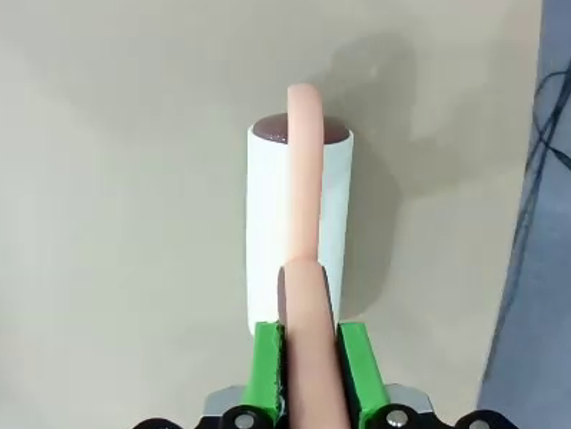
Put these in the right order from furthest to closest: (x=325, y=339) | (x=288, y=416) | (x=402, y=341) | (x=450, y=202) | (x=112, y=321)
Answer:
(x=112, y=321), (x=402, y=341), (x=450, y=202), (x=325, y=339), (x=288, y=416)

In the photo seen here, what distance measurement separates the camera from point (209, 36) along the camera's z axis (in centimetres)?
25.7

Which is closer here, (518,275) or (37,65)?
(37,65)

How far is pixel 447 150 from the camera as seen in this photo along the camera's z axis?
9.02 inches

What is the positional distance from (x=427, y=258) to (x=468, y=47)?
103 mm

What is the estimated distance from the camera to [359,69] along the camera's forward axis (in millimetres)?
233

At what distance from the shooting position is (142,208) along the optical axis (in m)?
0.309

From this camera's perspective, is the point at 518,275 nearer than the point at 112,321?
No

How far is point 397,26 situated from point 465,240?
10.6cm

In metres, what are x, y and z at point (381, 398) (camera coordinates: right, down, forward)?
(0.022, 0.042, 0.113)

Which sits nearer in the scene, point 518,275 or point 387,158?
point 387,158

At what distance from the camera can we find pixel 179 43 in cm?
26.5

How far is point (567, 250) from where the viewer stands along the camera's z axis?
3.379ft

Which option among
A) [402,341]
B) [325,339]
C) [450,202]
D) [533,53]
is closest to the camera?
[325,339]

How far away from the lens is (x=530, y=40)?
0.658ft

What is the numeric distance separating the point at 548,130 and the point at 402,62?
900 mm

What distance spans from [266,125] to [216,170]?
0.254 ft

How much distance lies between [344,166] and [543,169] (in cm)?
95.4

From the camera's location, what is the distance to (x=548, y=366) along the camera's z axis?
3.699 ft

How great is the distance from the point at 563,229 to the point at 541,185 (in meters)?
0.113

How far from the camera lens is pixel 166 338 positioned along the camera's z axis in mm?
336

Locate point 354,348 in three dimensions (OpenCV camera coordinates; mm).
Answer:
(18, 35, 132)

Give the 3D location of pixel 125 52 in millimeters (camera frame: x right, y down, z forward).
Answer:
(-93, -93, 280)
